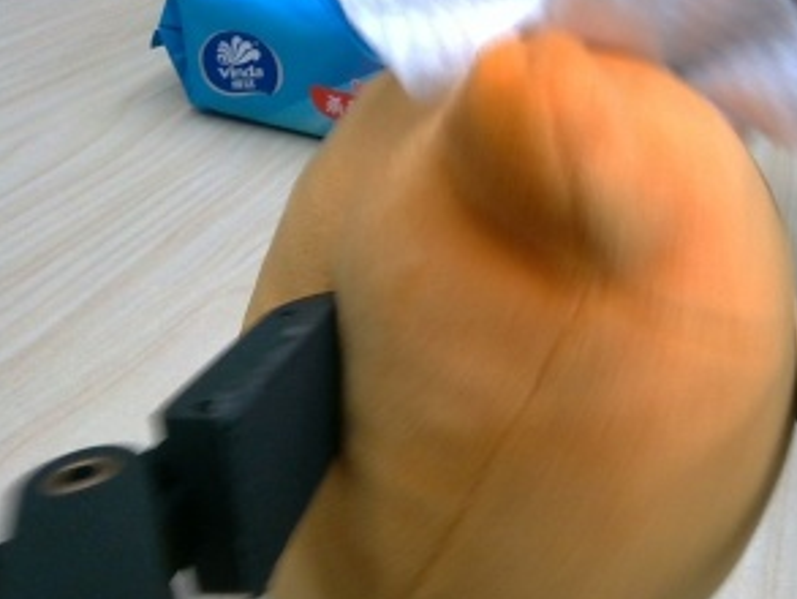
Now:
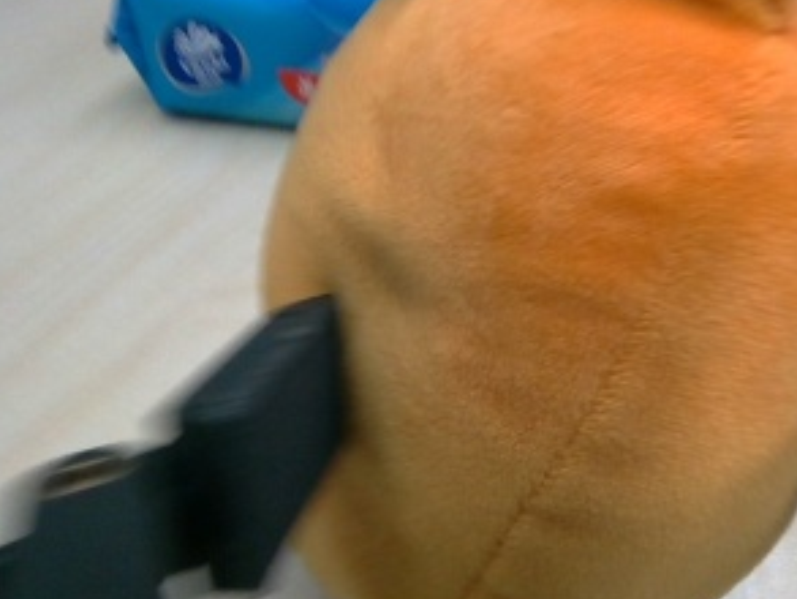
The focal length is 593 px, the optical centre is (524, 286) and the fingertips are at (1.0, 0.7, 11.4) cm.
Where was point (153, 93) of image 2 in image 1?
[189, 94]
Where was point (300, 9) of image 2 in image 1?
[340, 35]
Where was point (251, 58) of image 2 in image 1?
[287, 73]
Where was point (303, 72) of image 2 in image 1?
[334, 91]
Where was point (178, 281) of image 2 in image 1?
[204, 274]
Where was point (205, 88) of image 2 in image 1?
[240, 94]
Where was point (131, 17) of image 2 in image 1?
[180, 25]
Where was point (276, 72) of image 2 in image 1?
[308, 87]
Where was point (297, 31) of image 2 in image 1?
[334, 54]
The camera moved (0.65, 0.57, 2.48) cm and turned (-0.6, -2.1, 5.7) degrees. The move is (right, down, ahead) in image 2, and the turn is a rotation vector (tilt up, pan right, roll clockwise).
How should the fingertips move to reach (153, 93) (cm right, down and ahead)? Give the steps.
Match in image 1: (189, 94)
Lens distortion: small
Without the rotation = (189, 94) rotated by (0.6, 2.1, -5.7) degrees = (199, 124)
Disparity in x = 199 − 153 = 46 px
Pixels from centre = 199 − 524 = -325 px
Depth = (focal length × move right − pixels from centre × move ahead) ÷ disparity = (593 × 0.65 − (-325) × 2.48) ÷ 46 = (385.45 − (-806)) ÷ 46 = 1191.45 ÷ 46 = 25.9 cm
Right of the camera ≈ -16.4 cm
Down from the camera ≈ -8.5 cm
Offset = (right, down, depth) − fingertips = (-16.4, -8.5, 25.9) − (1.0, 0.7, 11.4) = (-17.4, -9.2, 14.5) cm
Between the fingers? no
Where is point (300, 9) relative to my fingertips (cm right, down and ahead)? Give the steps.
Match in image 1: (340, 35)
Lens distortion: small
Without the rotation = (340, 35) rotated by (0.6, 2.1, -5.7) degrees = (339, 49)
Disparity in y = 49 − 9 = 40 px
Pixels from centre = 49 − 286 = -237 px
Depth = (focal length × move down − pixels from centre × move ahead) ÷ disparity = (593 × 0.57 − (-237) × 2.48) ÷ 40 = (338.01 − (-587.76)) ÷ 40 = 925.77 ÷ 40 = 23.1 cm
Right of the camera = (x − centre x) × depth ÷ focal length = (300 − 524) × 23.1 ÷ 593 = -8.7 cm
Down from the camera = (y − centre y) × depth ÷ focal length = (9 − 286) × 23.1 ÷ 593 = -10.8 cm
Offset = (right, down, depth) − fingertips = (-8.7, -10.8, 23.1) − (1.0, 0.7, 11.4) = (-9.7, -11.5, 11.7) cm
Between the fingers? no
